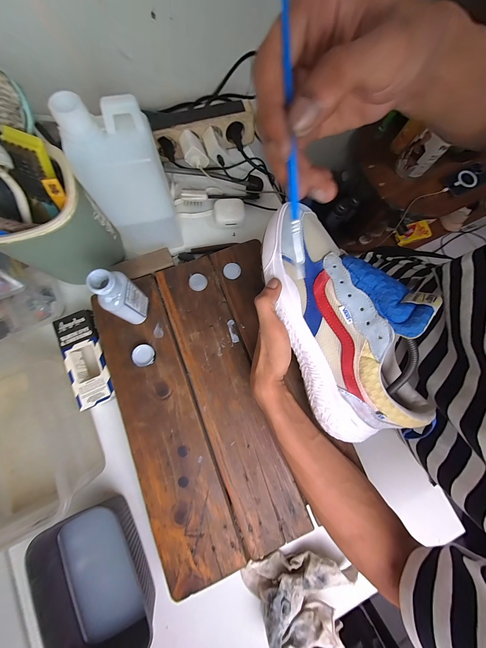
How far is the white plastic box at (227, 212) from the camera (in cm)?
41.4
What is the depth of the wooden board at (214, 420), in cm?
32.3
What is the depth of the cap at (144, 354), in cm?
32.3
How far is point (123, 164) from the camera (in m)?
0.279
